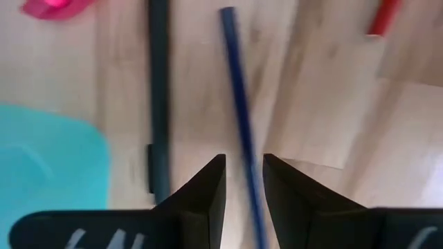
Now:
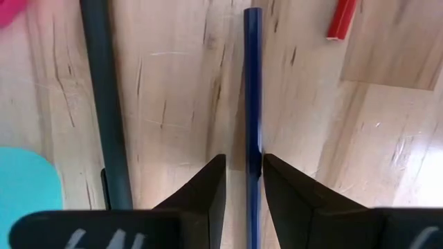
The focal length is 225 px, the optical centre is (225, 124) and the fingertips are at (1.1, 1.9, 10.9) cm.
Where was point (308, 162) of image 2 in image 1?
[338, 154]
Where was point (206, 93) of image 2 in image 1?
[248, 81]
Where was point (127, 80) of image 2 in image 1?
[176, 67]
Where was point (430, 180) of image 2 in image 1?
out of view
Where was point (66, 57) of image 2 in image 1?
[124, 41]
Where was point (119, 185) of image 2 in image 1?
[163, 160]
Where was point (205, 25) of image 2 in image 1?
[253, 18]
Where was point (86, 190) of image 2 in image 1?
[133, 162]
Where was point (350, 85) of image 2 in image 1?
[386, 82]
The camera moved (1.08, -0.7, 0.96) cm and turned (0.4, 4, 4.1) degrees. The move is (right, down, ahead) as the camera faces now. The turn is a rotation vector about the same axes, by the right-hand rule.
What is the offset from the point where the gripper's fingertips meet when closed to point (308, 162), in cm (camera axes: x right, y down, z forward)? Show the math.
Same point in image 1: (338, 154)
Lens distortion: small
Without the rotation = (338, 154) rotated by (-0.4, -4, -4.1) degrees = (321, 147)
Disparity in y = 147 − 162 = -15 px
Pixels from centre = 147 − 124 = 23 px
Depth = (focal length × move down − pixels from centre × move ahead) ÷ disparity = (225 × (-0.7) − 23 × 0.96) ÷ (-15) = (-157.5 − 22.08) ÷ (-15) = -179.58 ÷ (-15) = 12.0 cm
Right of the camera = (x − centre x) × depth ÷ focal length = (308 − 225) × 12.0 ÷ 225 = 4.4 cm
Down from the camera = (y − centre y) × depth ÷ focal length = (162 − 124) × 12.0 ÷ 225 = 2.0 cm
From the fingertips = (right, down, depth) − fingertips = (4.4, 2.0, 12.0) − (1.1, 1.9, 10.9) = (3.3, 0.1, 1.1) cm
Would the fingertips close on that exact spot? maybe
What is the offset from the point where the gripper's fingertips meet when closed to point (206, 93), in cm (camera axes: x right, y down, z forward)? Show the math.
Same point in image 1: (248, 81)
Lens distortion: small
Without the rotation = (248, 81) rotated by (-0.4, -4, -4.1) degrees = (229, 82)
Disparity in x = 229 − 206 = 23 px
Pixels from centre = 229 − 225 = 4 px
Depth = (focal length × move right − pixels from centre × move ahead) ÷ disparity = (225 × 1.08 − 4 × 0.96) ÷ 23 = (243 − 3.84) ÷ 23 = 239.16 ÷ 23 = 10.4 cm
Right of the camera = (x − centre x) × depth ÷ focal length = (206 − 225) × 10.4 ÷ 225 = -0.9 cm
Down from the camera = (y − centre y) × depth ÷ focal length = (93 − 124) × 10.4 ÷ 225 = -1.4 cm
From the fingertips = (right, down, depth) − fingertips = (-0.9, -1.4, 10.4) − (1.1, 1.9, 10.9) = (-2.0, -3.3, -0.5) cm
Would the fingertips close on that exact spot? no
